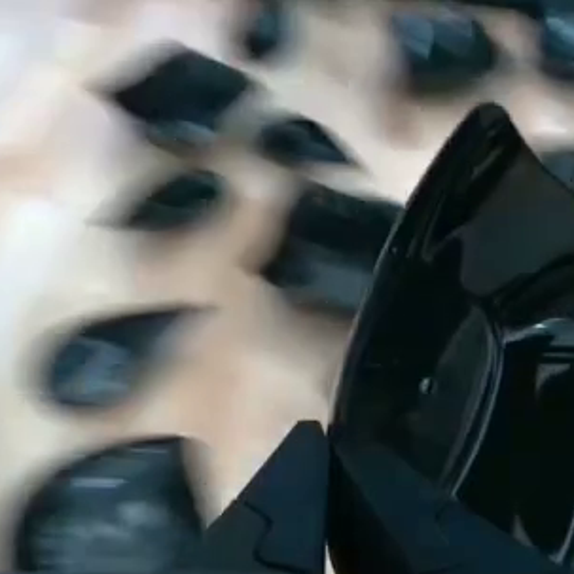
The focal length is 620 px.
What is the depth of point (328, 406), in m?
0.33
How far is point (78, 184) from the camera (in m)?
0.41
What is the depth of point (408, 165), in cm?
44.0
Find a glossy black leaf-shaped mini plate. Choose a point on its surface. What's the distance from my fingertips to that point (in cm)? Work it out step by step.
Where the fingertips would meet: at (328, 454), depth ~ 11.0 cm
Glossy black leaf-shaped mini plate: at (108, 521), depth ~ 26.6 cm
Ahead = object depth - fingertip depth = 26.6 - 11.0 = 15.6 cm
Right of the fingertips ~ -8.1 cm
Down from the fingertips ~ 5.7 cm
Total distance = sqrt(ahead**2 + right**2 + down**2) = sqrt(15.6**2 + (-8.1)**2 + 5.7**2) = 18.5 cm
